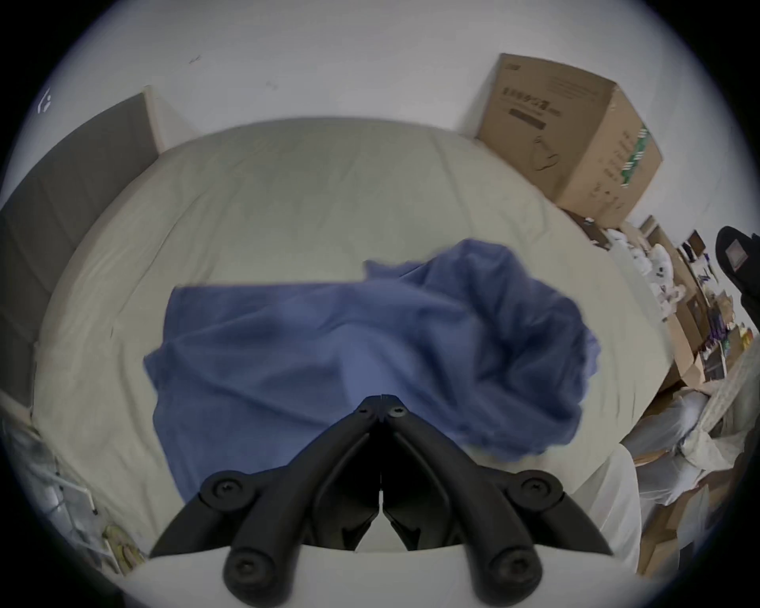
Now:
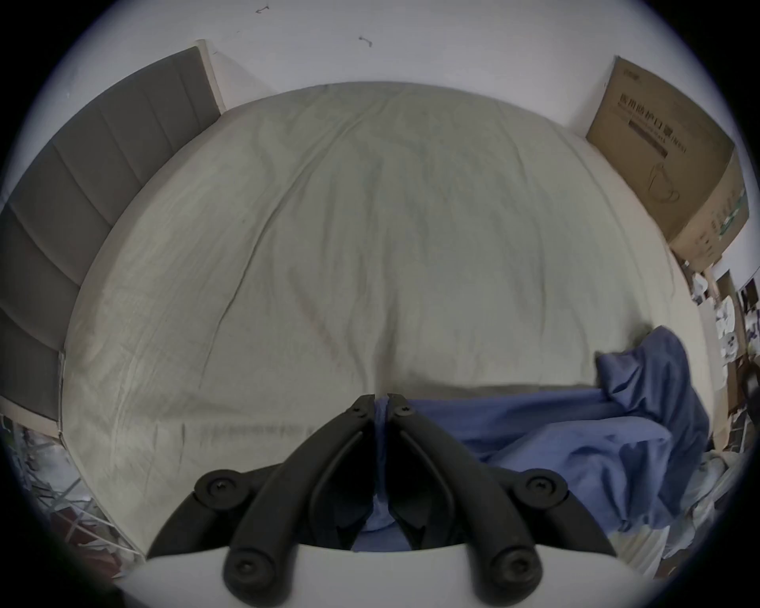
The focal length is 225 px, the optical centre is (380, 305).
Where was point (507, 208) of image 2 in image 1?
[318, 195]
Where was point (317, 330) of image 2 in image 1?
[188, 272]
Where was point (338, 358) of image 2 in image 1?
[194, 282]
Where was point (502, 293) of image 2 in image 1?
[288, 240]
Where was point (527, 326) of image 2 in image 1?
[301, 254]
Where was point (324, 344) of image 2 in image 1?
[190, 277]
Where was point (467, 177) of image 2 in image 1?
[298, 183]
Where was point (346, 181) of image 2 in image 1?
[222, 200]
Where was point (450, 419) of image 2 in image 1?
[240, 305]
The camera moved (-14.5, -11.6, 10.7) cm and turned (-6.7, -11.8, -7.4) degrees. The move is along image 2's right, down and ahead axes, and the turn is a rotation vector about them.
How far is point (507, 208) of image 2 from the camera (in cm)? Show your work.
Match in image 1: (318, 195)
Lens distortion: too large to triangulate
Estimated depth ≈ 20.5 cm
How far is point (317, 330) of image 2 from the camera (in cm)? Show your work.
Match in image 1: (188, 272)
Lens distortion: too large to triangulate
Estimated depth ≈ 14.9 cm
